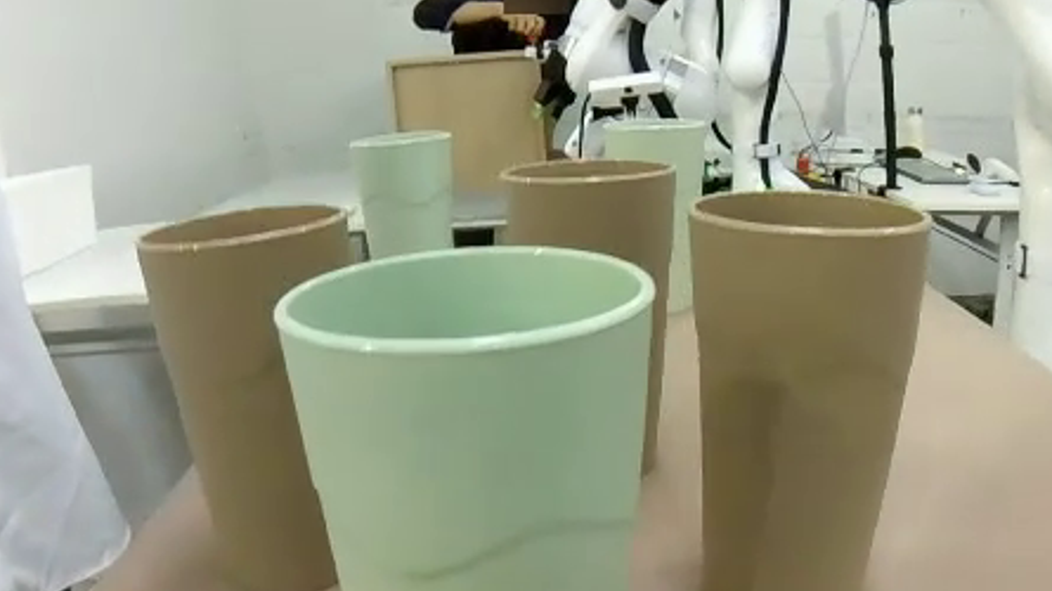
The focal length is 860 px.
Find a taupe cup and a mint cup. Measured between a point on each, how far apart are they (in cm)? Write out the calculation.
Taupe cup: pixel (809, 275), depth: about 23.9 cm
Mint cup: pixel (466, 381), depth: about 16.0 cm
Gap across the image: about 11.6 cm
Depth gap = 23.9 - 16.0 = 7.9 cm
Straight-line distance = sqrt(gap across the image^2 + depth gap^2) = sqrt(11.6^2 + 7.9^2) = 14.0 cm
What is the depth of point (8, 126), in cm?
172.3
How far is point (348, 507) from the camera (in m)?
0.185
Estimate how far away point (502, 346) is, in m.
0.157
